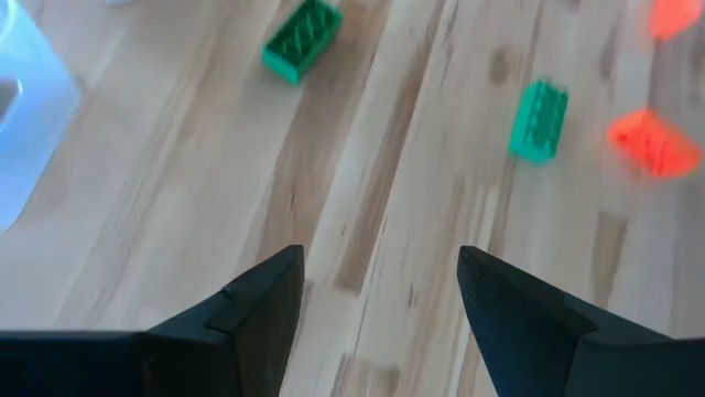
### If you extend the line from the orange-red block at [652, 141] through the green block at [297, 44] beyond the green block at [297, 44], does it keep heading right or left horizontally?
left

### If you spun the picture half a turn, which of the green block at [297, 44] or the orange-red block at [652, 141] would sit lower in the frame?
the green block

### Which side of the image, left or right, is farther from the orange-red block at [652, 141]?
left

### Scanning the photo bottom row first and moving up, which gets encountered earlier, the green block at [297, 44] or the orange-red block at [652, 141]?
the orange-red block

